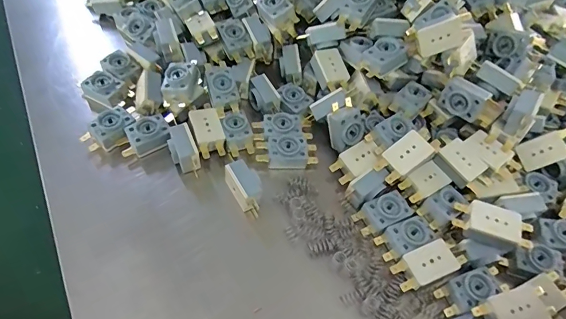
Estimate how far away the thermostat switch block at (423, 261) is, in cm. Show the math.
Opposite edges: (400, 289), (465, 258)
Actual span: about 5.8 cm
Span in the image = sqrt((465 - 400)^2 + (289 - 258)^2) = 72 px
Focal length: about 390 px
Distance from the camera = focal length * actual span / span in the image = 390 * 5.8 / 72 = 31.4 cm
